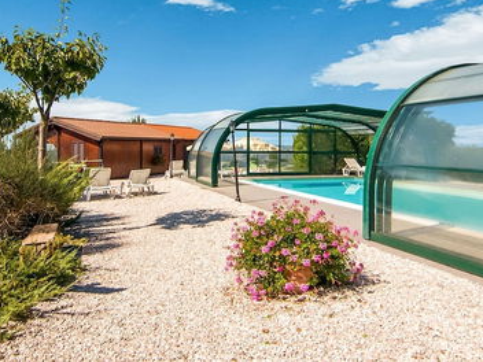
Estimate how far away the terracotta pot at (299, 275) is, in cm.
414.1
